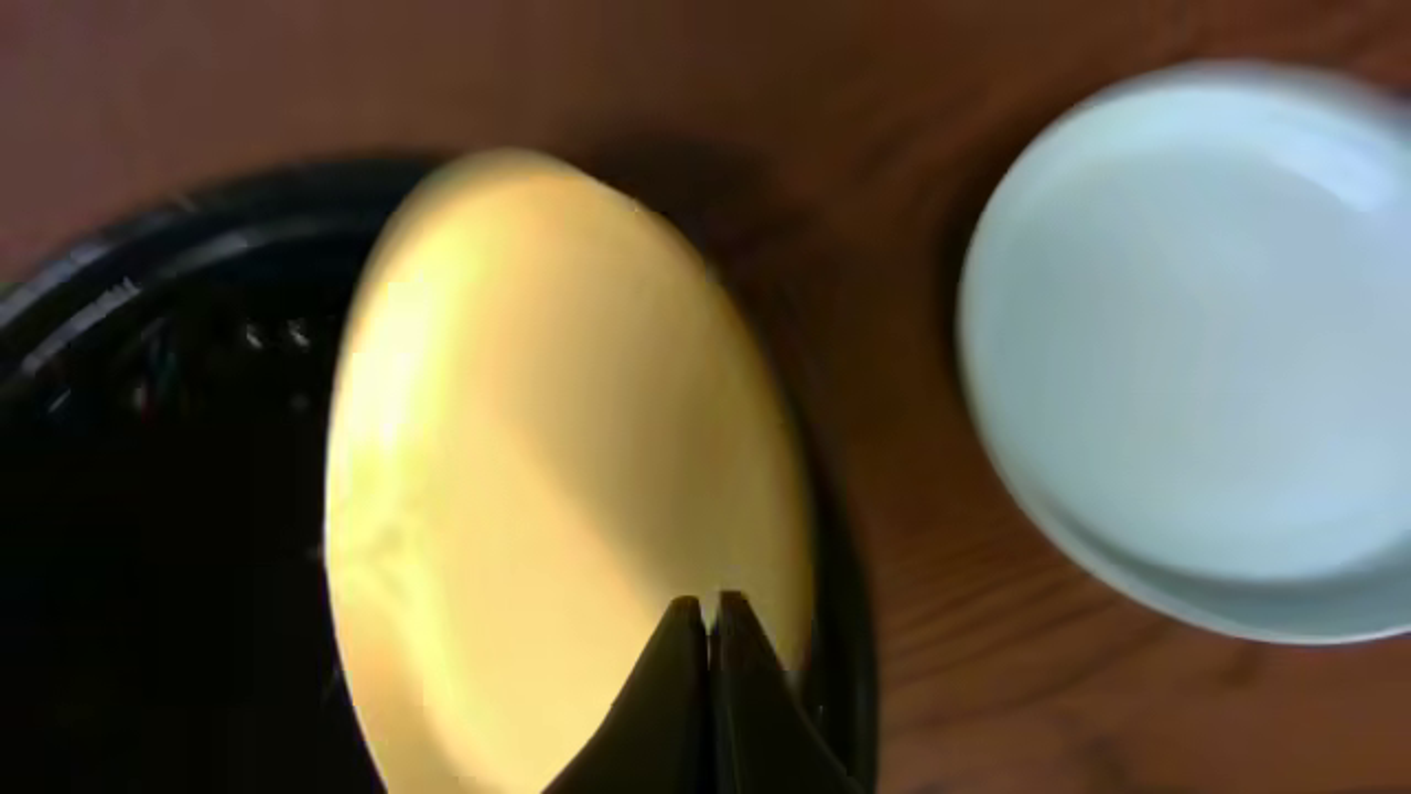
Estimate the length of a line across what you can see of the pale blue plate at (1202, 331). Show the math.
Real size ≈ 19.9 cm
Edge pixels: (1183, 67), (1183, 620)
Apparent size = 620 − 67 = 553 px
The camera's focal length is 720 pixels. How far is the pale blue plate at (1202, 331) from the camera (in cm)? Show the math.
Distance = focal length × real size ÷ apparent size = 720 × 19.9 ÷ 553 = 25.9 cm
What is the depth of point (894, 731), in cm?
23.1
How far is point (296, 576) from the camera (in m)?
0.252
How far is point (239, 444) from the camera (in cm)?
26.2
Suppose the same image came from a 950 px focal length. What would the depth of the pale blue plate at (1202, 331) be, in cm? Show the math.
Distance = focal length × real size ÷ apparent size = 950 × 19.9 ÷ 553 = 34.2 cm
